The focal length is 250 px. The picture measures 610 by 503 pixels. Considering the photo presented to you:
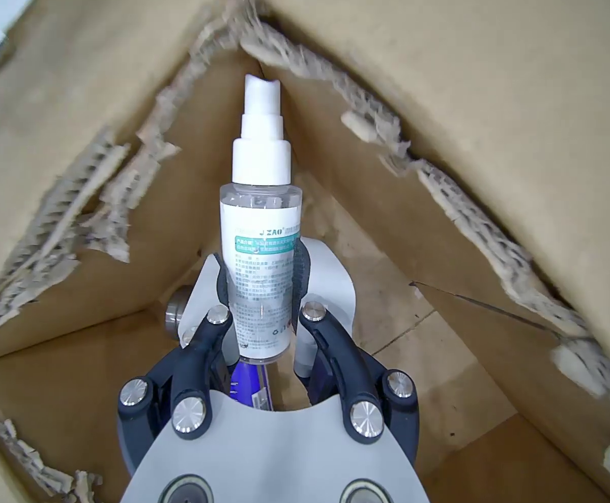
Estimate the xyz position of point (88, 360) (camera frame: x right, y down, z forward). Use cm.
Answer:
(-14.8, 7.5, 14.9)

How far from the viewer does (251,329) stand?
116 mm

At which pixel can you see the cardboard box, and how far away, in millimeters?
[433,116], 67 millimeters

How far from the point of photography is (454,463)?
0.183 m

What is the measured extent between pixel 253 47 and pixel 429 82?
5.2 cm

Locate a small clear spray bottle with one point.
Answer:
[259, 228]

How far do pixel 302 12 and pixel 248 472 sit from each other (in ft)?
0.376

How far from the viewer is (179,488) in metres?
0.044

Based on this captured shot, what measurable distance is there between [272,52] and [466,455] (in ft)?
0.900

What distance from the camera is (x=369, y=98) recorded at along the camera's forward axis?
7.0 cm

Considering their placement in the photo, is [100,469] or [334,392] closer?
[334,392]

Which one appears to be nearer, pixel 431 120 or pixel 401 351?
pixel 431 120

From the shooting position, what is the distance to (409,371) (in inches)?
8.47

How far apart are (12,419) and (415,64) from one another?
0.223 metres

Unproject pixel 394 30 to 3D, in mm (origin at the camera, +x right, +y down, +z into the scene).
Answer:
(25, -62, 68)

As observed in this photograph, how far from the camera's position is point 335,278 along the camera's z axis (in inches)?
3.67

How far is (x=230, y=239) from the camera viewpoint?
10.4cm

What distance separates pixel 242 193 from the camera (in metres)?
0.097
